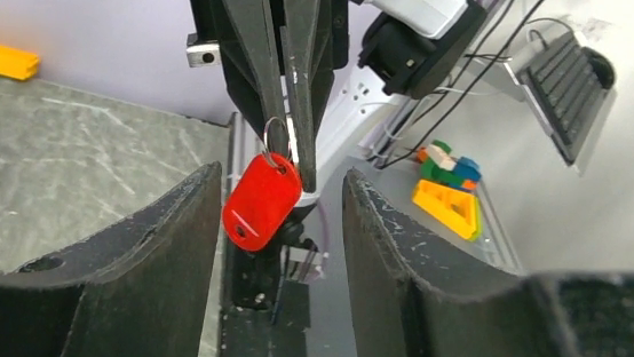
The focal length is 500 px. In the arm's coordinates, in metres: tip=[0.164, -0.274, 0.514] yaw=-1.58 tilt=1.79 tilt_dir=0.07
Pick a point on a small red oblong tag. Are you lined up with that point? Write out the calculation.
Small red oblong tag: at (260, 200)
Going straight down, the gripper lands: below the image
Offset right in the image ≈ 0.002 m
Offset up in the image ≈ 0.014 m
Image right, in the arm's axes = (cos(yaw), sin(yaw)) = (cos(-1.58), sin(-1.58)) = (-0.009, -1.000)
Image up, in the arm's axes = (-sin(yaw), cos(yaw)) = (1.000, -0.009)
Move = offset right * image right + offset up * image up = 0.002 * (-0.009, -1.000) + 0.014 * (1.000, -0.009) = (0.014, -0.002) m
Goal = tip + move = (0.164, -0.274) + (0.014, -0.002) = (0.178, -0.276) m
Distance to move = sqrt(0.014^2 + (-0.002)^2) = 0.014 m
Lined up (within 0.02 m)? 0.014 < 0.02, so yes
